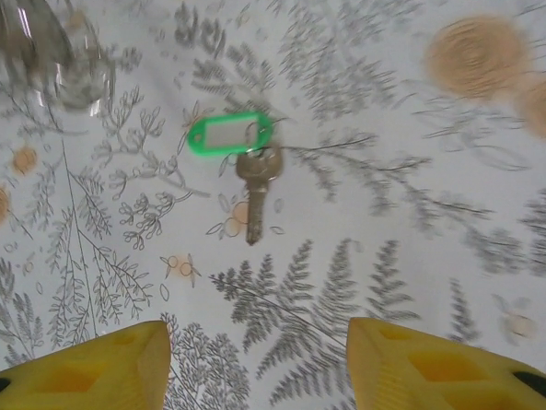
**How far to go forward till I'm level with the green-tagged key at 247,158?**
Still 11.1cm.

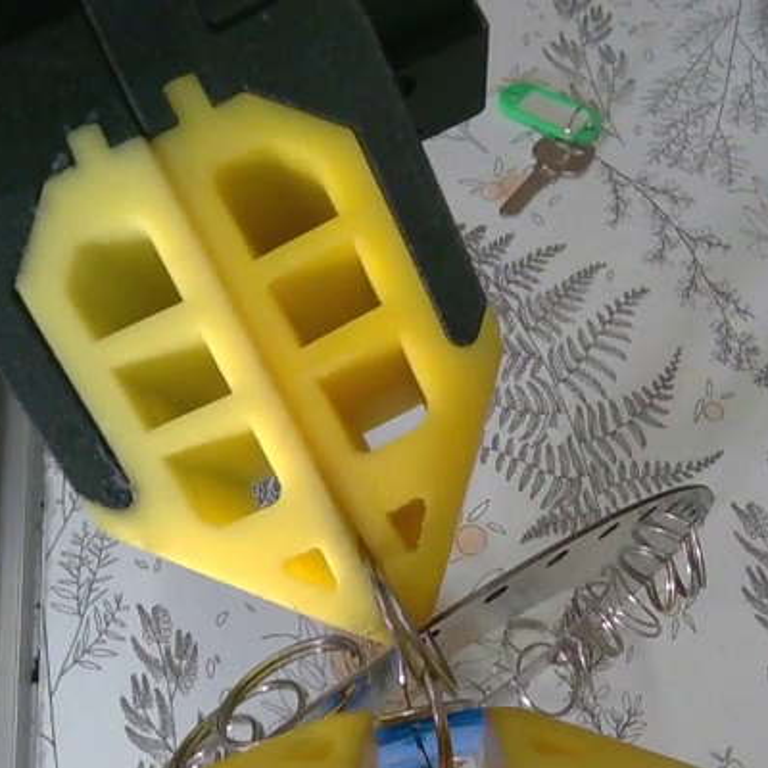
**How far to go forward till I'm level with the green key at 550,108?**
Still 29.6cm.

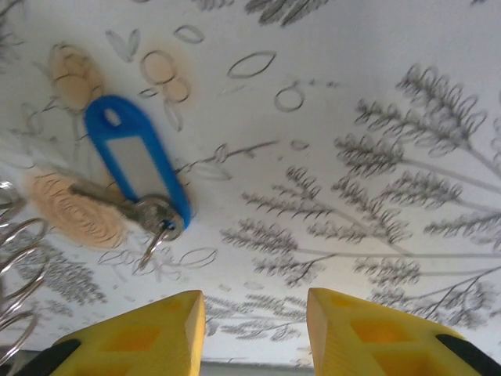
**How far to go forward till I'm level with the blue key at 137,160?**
Still 1.7cm.

